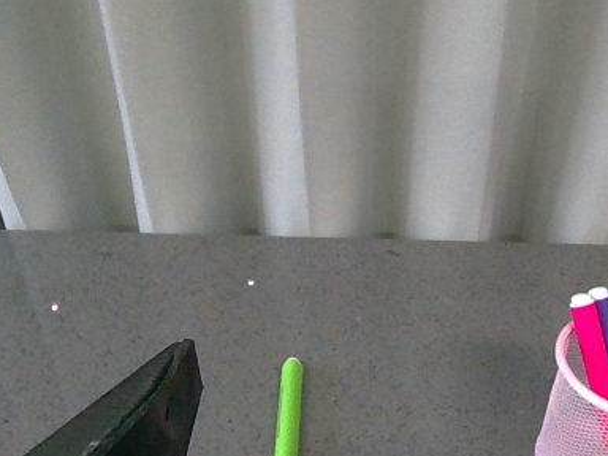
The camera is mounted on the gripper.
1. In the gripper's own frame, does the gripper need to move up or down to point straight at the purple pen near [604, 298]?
Down.
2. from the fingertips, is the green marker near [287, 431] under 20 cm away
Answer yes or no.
No.
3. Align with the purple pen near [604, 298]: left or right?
Right.
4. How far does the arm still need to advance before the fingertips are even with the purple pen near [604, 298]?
8.9 in.
